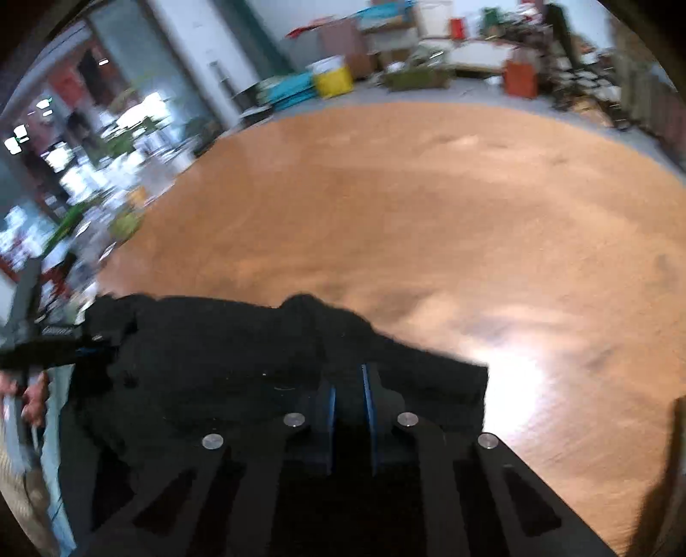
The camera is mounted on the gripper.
### Estimate the distance from the camera to the point at (x=237, y=145).
0.554 metres

### delta depth the point at (x=209, y=122) vs the point at (x=559, y=276)?
1.720 metres

### Can you tell how far the point at (x=489, y=279) is from the camera?
0.185 metres

### What's the depth to the point at (x=514, y=363)?
0.149 metres

### Estimate depth: the point at (x=145, y=287).
0.360 metres

### Estimate how far from the lens the point at (x=394, y=111) is.
0.387 metres

